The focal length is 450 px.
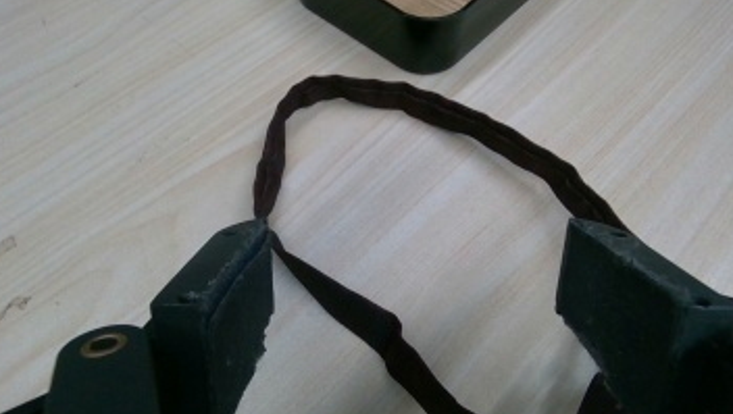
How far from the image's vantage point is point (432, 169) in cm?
18.0

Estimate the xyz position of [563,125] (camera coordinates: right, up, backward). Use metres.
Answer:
(0.082, 0.034, -0.188)

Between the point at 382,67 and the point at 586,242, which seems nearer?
the point at 586,242

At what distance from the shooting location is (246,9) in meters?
0.230

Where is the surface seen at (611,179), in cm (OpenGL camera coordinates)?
(9.6, 1.1, -17.5)

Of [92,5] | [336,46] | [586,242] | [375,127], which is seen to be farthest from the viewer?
[92,5]

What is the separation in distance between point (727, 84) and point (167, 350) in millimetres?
239

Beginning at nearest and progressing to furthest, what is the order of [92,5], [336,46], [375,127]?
[375,127]
[336,46]
[92,5]

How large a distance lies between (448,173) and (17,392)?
167 millimetres

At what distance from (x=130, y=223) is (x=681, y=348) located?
6.98 inches

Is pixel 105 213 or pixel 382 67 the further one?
pixel 382 67

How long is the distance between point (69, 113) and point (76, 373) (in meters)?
0.180

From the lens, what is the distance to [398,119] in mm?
193

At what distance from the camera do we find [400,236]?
16.7cm

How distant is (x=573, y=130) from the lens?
0.186 meters

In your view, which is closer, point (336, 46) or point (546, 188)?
point (546, 188)

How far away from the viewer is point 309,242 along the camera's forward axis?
0.168m

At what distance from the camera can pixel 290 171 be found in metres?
0.183

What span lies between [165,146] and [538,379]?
0.169 m

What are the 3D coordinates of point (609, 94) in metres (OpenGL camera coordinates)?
(0.105, 0.049, -0.194)

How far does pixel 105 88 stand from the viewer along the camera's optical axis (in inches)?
8.24

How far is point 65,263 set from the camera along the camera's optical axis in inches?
6.66

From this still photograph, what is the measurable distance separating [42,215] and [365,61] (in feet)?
0.485
